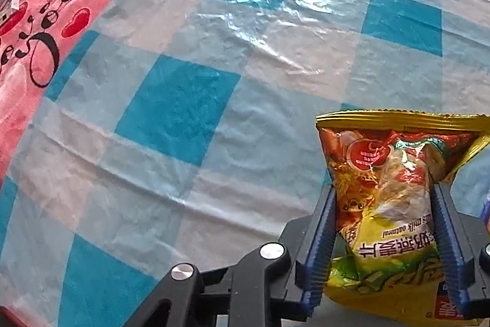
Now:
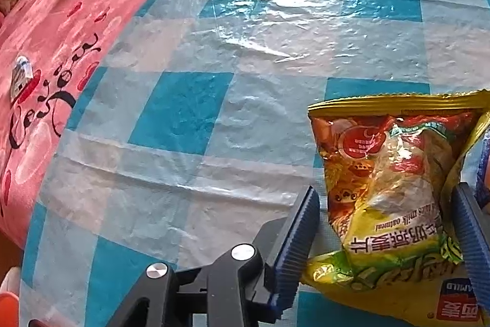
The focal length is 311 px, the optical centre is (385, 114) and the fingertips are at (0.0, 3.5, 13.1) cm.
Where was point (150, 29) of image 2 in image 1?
out of view
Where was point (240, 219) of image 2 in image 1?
[237, 246]
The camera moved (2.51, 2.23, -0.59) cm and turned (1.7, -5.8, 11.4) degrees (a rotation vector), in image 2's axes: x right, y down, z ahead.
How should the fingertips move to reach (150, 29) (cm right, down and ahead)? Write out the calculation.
In image 1: out of view, so can't triangulate
Depth: about 18.7 cm
Right of the camera: about -18.6 cm
Down from the camera: about -6.7 cm
Offset = (right, down, depth) - fingertips = (-18.6, -6.7, 18.7) - (0.0, 3.5, 13.1) = (-18.6, -10.2, 5.6) cm
If I closed now, would that point be between the fingertips? no
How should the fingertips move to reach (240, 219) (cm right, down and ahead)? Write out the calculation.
In image 1: (237, 246)
Lens distortion: large, but it has little effect on this depth
With the camera's turn undone = (237, 246) rotated by (-1.7, 5.8, -11.4) degrees = (301, 275)
Parallax in x = 301 - 240 = 61 px
Pixels from centre = 301 - 385 = -84 px
Depth = (focal length * move right - pixels from centre * move ahead) / parallax = (311 * 2.51 - (-84) * (-0.59)) / 61 = (780.61 - 49.56) / 61 = 731.05 / 61 = 12.0 cm
Right of the camera: about -6.4 cm
Down from the camera: about 4.6 cm
Offset = (right, down, depth) - fingertips = (-6.4, 4.6, 12.0) - (0.0, 3.5, 13.1) = (-6.4, 1.1, -1.1) cm
If I closed now, would that point be between the fingertips? no
